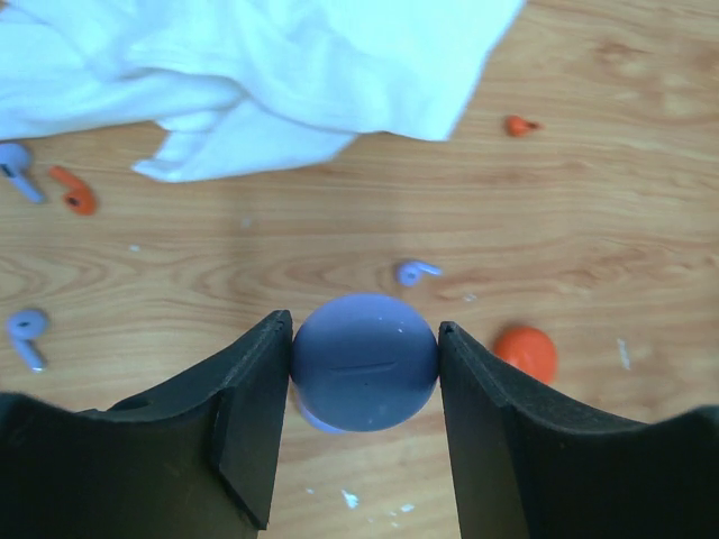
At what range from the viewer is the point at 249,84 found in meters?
0.23

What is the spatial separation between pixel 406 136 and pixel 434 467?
233 millimetres

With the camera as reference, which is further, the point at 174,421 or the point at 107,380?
the point at 107,380

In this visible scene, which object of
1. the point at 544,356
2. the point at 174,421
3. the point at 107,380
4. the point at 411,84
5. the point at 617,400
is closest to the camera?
the point at 174,421

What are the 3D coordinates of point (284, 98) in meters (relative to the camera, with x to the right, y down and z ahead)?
(-0.045, -0.098, 0.243)

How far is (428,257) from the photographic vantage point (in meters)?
0.31

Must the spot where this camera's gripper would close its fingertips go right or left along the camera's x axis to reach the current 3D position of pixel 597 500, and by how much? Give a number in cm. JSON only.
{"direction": "right", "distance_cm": 2.8}

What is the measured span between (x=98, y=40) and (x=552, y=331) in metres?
0.35

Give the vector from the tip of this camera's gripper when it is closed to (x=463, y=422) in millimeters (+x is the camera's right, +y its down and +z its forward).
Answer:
(25, 19, -40)

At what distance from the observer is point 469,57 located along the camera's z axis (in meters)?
0.31

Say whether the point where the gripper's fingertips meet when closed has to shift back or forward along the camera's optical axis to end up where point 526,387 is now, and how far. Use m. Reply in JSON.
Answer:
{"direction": "back", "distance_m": 0.061}

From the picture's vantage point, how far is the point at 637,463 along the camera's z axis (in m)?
0.04

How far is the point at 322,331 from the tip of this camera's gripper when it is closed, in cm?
2.3

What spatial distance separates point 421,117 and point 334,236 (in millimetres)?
100

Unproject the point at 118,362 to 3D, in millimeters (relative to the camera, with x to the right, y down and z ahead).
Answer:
(-141, 50, 247)

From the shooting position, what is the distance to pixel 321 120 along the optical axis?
0.834 ft

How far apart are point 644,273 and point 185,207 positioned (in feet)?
1.21

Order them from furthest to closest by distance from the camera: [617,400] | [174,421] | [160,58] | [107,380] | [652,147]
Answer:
1. [652,147]
2. [617,400]
3. [107,380]
4. [160,58]
5. [174,421]

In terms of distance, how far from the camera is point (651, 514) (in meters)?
0.04

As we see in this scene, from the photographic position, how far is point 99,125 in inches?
9.28

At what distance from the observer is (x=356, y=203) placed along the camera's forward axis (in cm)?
29.6

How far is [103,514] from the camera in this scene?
0.167 ft

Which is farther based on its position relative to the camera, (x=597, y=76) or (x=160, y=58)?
(x=597, y=76)

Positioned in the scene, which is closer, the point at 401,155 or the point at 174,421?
the point at 174,421

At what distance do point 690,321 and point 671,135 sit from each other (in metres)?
0.17

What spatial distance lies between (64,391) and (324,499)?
16.6 cm

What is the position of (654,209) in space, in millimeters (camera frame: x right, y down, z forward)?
(254, -57, 383)
